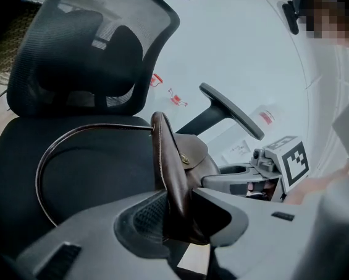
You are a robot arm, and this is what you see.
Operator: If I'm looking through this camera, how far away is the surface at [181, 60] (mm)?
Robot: It's roughly 654 mm from the lens.
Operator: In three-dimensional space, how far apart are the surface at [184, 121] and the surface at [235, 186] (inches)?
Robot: It's about 32.7 in.
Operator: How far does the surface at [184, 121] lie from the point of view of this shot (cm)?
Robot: Around 90.9 cm.
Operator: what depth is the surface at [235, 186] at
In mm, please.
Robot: Depth: 119 mm.
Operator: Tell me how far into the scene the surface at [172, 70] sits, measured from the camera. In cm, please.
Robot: Looks like 69.1 cm.
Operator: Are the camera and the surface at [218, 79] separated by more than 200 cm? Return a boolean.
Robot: False
